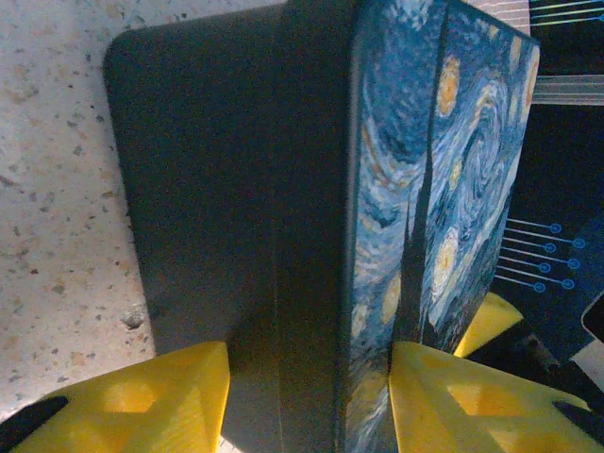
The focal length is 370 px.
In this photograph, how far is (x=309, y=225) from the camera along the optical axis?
0.198 feet

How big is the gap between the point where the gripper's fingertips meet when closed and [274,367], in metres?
0.02

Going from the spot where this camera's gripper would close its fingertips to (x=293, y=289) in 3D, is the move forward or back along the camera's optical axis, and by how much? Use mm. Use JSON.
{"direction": "back", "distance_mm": 26}

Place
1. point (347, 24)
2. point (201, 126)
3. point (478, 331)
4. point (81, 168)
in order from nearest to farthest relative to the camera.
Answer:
1. point (347, 24)
2. point (201, 126)
3. point (81, 168)
4. point (478, 331)

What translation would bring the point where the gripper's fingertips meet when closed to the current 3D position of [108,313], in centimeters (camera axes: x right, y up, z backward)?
(-5.8, 0.8, -1.4)

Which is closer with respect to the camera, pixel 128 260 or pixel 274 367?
pixel 274 367

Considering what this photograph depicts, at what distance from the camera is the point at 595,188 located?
0.64 metres

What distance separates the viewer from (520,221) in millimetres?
689

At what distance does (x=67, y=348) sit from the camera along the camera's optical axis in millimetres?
100

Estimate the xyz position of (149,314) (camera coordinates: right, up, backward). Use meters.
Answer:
(-0.047, -0.028, -0.114)

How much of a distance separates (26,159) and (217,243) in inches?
1.98

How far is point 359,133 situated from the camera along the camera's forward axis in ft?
0.17

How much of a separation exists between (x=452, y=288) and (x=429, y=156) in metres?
0.07

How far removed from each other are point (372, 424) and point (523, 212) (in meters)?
0.73

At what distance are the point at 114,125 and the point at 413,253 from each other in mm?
79

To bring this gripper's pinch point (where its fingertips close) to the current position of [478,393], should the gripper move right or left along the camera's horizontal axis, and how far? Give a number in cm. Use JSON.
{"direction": "right", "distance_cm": 3.3}

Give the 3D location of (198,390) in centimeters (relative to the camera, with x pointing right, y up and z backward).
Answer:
(-2.0, -3.2, -7.1)

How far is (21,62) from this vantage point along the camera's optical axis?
79mm

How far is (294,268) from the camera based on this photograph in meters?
0.07

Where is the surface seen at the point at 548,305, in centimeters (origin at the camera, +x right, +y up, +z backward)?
(43.6, -14.0, -64.2)

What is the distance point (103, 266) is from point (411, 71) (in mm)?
94

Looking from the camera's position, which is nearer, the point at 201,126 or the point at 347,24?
the point at 347,24

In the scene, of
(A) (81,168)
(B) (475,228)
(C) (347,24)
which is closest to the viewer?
(C) (347,24)

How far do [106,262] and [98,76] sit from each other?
1.96 inches

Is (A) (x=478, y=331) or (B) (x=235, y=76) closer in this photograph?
(B) (x=235, y=76)

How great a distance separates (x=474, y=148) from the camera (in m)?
0.11

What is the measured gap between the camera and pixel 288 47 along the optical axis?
5.3 centimetres
